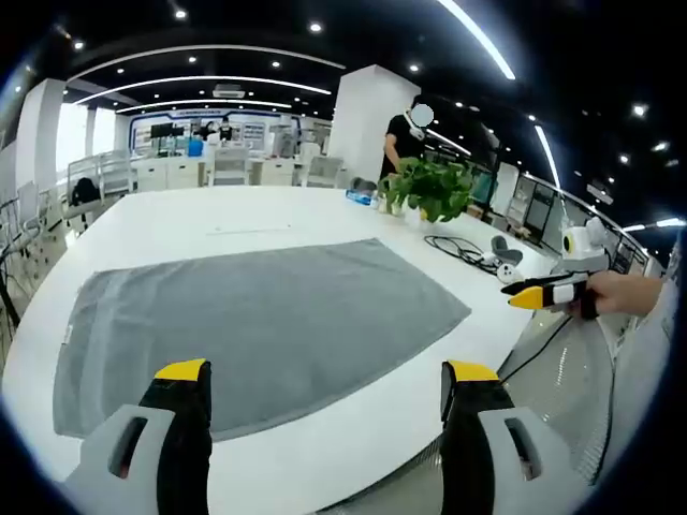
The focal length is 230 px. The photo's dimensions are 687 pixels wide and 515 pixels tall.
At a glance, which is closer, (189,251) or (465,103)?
(189,251)

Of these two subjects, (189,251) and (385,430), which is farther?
(189,251)

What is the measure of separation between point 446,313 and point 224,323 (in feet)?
1.254

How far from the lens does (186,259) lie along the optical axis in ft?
1.272

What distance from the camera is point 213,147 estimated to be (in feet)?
8.094

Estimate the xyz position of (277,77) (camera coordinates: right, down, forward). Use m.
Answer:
(-1.351, -4.240, 3.847)

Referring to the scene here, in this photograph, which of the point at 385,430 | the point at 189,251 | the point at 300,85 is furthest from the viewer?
the point at 300,85

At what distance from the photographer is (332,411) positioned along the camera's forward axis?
0.657 feet

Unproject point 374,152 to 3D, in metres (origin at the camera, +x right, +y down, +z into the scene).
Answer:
(0.598, -1.710, 3.262)

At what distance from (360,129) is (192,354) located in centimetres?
370.7

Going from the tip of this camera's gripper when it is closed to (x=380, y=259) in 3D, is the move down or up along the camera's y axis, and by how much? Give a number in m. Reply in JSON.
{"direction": "up", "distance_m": 0.056}

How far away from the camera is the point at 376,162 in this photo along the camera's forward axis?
332.4 centimetres

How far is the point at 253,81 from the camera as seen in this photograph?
12.869 ft

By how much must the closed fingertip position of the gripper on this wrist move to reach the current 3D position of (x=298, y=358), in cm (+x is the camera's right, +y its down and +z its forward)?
(-4.2, 6.7, 13.1)

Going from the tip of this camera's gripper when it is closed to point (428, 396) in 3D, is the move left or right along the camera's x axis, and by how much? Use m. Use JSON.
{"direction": "right", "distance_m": 0.118}

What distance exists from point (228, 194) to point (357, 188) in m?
0.634

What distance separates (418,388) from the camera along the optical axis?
239 millimetres

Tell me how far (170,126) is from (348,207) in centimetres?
602.1

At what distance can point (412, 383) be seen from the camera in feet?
0.808

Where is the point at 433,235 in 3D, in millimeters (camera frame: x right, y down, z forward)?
(390, -105, 853)

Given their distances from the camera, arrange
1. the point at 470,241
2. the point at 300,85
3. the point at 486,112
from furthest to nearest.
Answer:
1. the point at 300,85
2. the point at 486,112
3. the point at 470,241

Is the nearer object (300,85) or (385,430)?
(385,430)

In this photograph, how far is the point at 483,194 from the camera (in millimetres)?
1719

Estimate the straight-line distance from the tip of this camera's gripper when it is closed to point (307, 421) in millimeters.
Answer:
127

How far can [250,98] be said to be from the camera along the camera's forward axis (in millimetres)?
4871

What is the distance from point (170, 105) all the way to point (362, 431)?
25.281 feet

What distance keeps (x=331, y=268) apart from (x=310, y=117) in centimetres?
668.8
